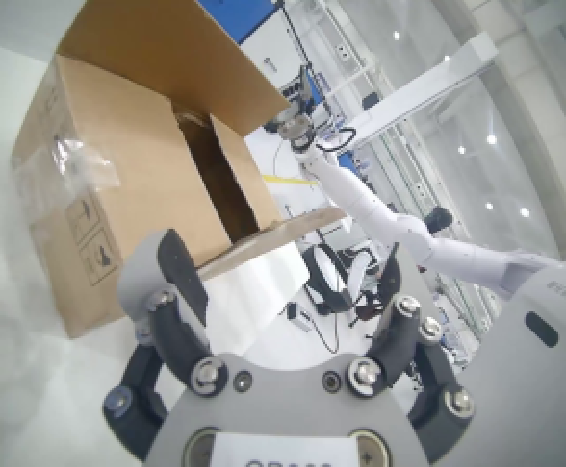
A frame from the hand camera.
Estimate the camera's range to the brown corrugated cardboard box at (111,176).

16.5 cm.

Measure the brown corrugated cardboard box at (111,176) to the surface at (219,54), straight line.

18.9 cm.

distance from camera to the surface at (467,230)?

771.3 cm.

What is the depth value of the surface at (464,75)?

558.4 cm.

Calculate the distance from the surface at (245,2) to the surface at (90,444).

321.4 cm.

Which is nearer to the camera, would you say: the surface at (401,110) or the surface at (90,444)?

The surface at (90,444).

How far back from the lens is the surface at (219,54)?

23.7 cm.

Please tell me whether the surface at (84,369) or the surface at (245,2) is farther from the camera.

The surface at (245,2).

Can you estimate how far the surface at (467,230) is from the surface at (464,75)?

522.4 cm.

